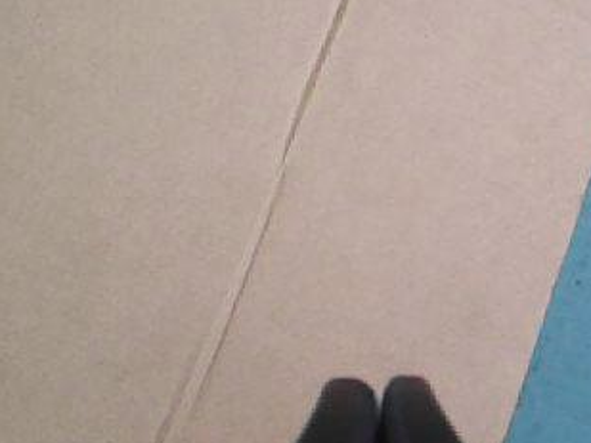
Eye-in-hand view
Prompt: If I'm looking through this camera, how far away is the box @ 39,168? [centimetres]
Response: 31.9 centimeters

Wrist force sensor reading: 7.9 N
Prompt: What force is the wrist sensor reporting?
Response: 7.9 N

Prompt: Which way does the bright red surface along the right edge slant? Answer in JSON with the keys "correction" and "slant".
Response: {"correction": "the surface along the right edge is blue, not red", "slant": "its border runs from the lower left up to the upper right"}

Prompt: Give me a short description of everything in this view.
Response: A plain tan, cardboard-like surface fills most of the view, with a thin seam or crease running diagonally across it. A strip of blue surface shows along the right side. Two dark, blurry gripper tips poke in from below.

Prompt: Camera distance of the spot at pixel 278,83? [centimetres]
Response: 32.5 centimeters

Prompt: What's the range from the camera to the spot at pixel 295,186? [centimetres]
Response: 31.7 centimeters

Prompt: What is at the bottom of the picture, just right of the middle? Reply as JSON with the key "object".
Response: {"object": "two dark gripper fingertips"}

